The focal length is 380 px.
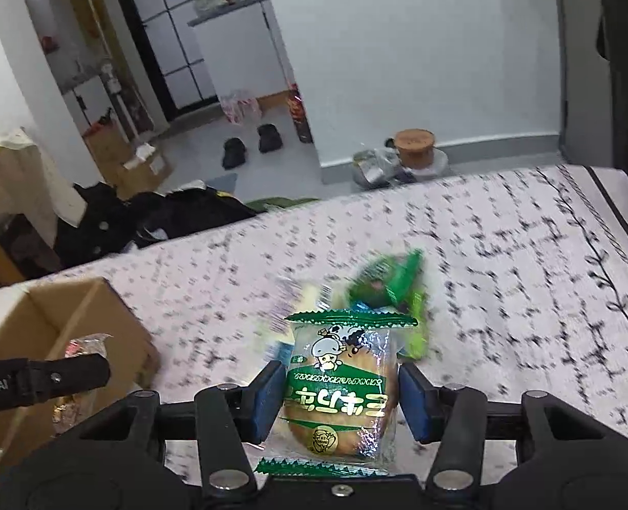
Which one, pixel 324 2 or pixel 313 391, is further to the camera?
pixel 324 2

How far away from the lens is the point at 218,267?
39.4cm

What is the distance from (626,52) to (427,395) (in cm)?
29.6

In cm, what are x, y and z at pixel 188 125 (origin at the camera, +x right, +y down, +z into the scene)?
(-98.1, -100.5, 274.4)

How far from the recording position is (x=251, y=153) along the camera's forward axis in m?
1.851

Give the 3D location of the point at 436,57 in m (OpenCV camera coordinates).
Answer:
(0.382, -0.648, 1.080)

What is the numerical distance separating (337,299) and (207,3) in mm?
2620

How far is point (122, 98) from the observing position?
2619mm

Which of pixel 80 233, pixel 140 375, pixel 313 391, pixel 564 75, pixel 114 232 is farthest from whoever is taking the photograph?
pixel 114 232

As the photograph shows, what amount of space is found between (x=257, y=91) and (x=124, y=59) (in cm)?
133.9

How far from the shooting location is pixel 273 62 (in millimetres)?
2234

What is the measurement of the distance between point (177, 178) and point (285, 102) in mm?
884

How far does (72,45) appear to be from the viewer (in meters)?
2.272

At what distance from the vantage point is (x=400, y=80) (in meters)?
1.150

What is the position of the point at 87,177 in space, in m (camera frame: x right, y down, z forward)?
(-1.114, -0.392, 1.616)

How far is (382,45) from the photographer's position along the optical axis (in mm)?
1079

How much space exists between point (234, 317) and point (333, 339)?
0.681 ft

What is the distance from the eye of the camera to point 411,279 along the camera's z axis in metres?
0.254

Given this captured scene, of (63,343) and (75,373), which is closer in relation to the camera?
(75,373)

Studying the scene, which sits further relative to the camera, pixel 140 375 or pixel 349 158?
pixel 349 158

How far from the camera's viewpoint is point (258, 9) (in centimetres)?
200.2

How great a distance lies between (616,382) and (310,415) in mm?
188

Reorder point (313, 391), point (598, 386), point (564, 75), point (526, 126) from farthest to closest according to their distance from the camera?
point (526, 126)
point (564, 75)
point (598, 386)
point (313, 391)
